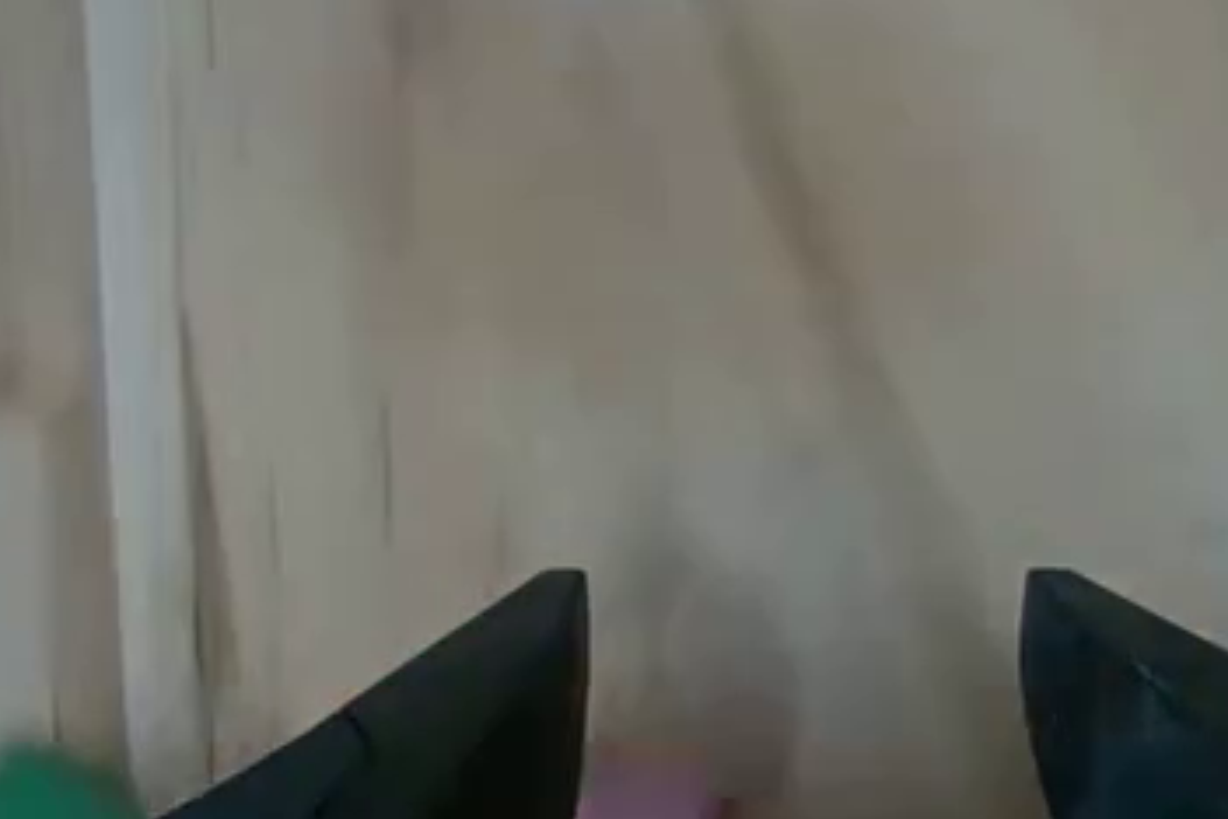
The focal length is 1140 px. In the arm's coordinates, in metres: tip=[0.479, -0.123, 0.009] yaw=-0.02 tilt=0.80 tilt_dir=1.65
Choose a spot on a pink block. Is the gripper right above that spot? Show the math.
Pink block: at (648, 817)
Where the gripper would land: (822, 666)
Gap right in the picture ≈ -0.018 m
Gap up in the picture ≈ -0.015 m
Picture right, in the arm's axes = (cos(yaw), sin(yaw)) = (cos(-0.02), sin(-0.02)) = (1.000, -0.020)
Picture up, in the arm's axes = (-sin(yaw), cos(yaw)) = (0.020, 1.000)
Move = gap right * picture right + gap up * picture up = -0.018 * (1.000, -0.020) + (-0.015) * (0.020, 1.000) = (-0.018, -0.015) m
New position = tip + move = (0.479, -0.123) + (-0.018, -0.015) = (0.461, -0.138) m
Length of the move = sqrt((-0.018)^2 + (-0.015)^2) = 0.023 m
Lined up (within 0.02 m)? 0.023 >= 0.02, so no
